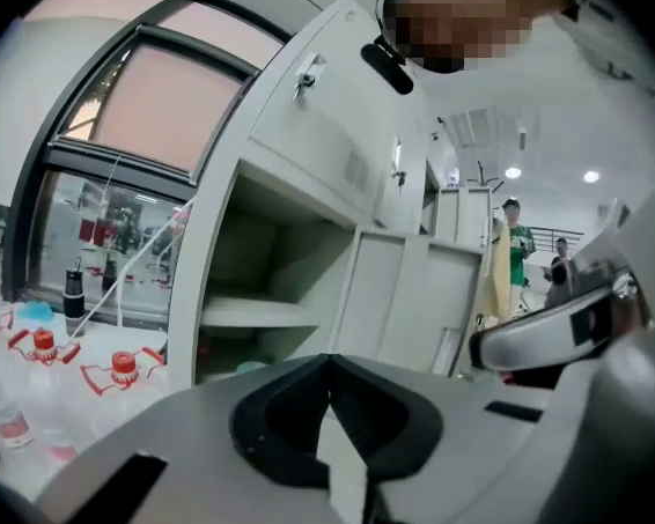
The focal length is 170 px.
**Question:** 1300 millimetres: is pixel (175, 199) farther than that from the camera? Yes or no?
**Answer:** no

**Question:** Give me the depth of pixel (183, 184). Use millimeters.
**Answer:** 612 millimetres

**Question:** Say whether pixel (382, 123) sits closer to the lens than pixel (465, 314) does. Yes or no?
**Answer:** no

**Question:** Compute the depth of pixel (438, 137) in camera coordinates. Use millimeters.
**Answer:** 759 millimetres

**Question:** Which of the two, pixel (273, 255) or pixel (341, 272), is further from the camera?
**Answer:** pixel (273, 255)

